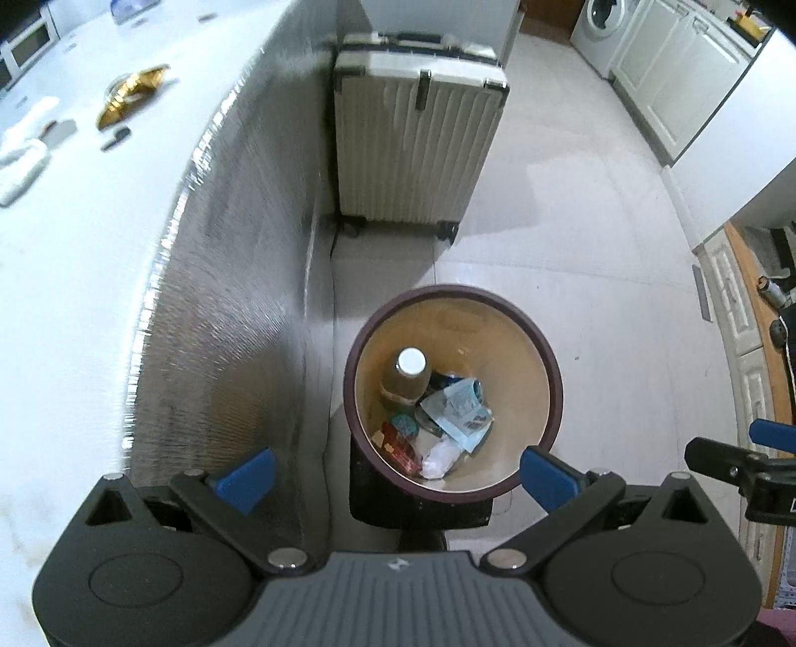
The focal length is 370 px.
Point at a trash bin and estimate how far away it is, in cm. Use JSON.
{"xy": [550, 369], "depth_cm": 40.7}
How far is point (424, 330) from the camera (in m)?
0.49
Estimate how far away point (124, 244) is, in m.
0.15
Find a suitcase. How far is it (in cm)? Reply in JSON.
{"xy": [418, 145], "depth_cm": 70.4}
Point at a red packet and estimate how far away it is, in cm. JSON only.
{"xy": [396, 448], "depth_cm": 56.3}
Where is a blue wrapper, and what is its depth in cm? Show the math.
Position in the image: (460, 413)
Edge pixels: (444, 389), (487, 432)
Span in pixels = √((487 - 444)² + (432 - 389)²) = 61 px
True span ≈ 9.5 cm
Depth = focal length × true span / span in pixels = 370 × 9.5 / 61 = 57.6 cm
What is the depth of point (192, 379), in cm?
18.5
